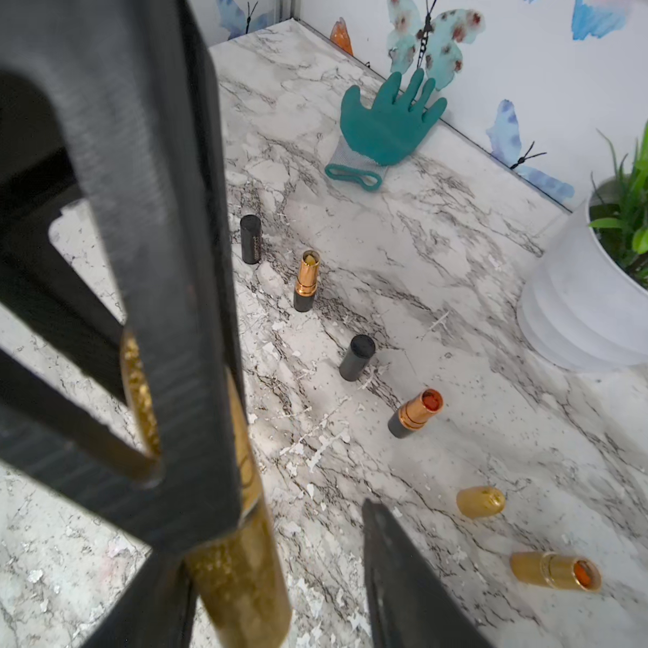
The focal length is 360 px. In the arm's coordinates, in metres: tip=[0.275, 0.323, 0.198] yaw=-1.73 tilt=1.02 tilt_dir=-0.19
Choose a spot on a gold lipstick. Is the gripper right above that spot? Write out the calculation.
Gold lipstick: pixel (409, 419)
Spot straight below the gripper: (258, 549)
Gap right in the picture ≈ 0.105 m
Gap up in the picture ≈ 0.076 m
Picture right, in the arm's axes = (cos(yaw), sin(yaw)) = (cos(-1.73), sin(-1.73)) = (-0.159, -0.987)
Picture up, in the arm's axes = (-sin(yaw), cos(yaw)) = (0.987, -0.159)
Move = gap right · picture right + gap up · picture up = 0.105 · (-0.159, -0.987) + 0.076 · (0.987, -0.159) = (0.058, -0.116) m
Goal = tip + move = (0.275, 0.323) + (0.058, -0.116) = (0.333, 0.207) m
Distance to move = √(0.058² + (-0.116)²) = 0.130 m
Lined up (within 0.02 m)? 0.130 ≥ 0.02, so no
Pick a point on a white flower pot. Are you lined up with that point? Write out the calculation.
White flower pot: pixel (596, 322)
Spot straight below the gripper: (258, 549)
Gap right in the picture ≈ 0.242 m
Gap up in the picture ≈ 0.135 m
Picture right, in the arm's axes = (cos(yaw), sin(yaw)) = (cos(-1.73), sin(-1.73)) = (-0.159, -0.987)
Picture up, in the arm's axes = (-sin(yaw), cos(yaw)) = (0.987, -0.159)
Move = gap right · picture right + gap up · picture up = 0.242 · (-0.159, -0.987) + 0.135 · (0.987, -0.159) = (0.095, -0.260) m
Goal = tip + move = (0.275, 0.323) + (0.095, -0.260) = (0.370, 0.063) m
Distance to move = √(0.095² + (-0.260)²) = 0.277 m
Lined up (within 0.02 m)? 0.277 ≥ 0.02, so no
